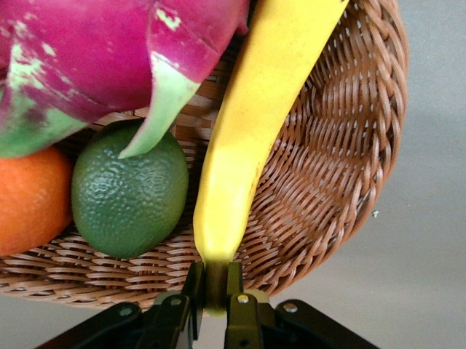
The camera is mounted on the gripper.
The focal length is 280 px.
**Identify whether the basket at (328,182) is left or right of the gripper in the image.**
right

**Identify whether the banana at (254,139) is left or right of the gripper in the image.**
right

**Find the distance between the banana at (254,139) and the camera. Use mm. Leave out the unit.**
141

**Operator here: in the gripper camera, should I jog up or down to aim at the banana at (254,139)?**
up

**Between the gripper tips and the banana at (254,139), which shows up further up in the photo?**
the banana at (254,139)

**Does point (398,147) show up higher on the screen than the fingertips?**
yes

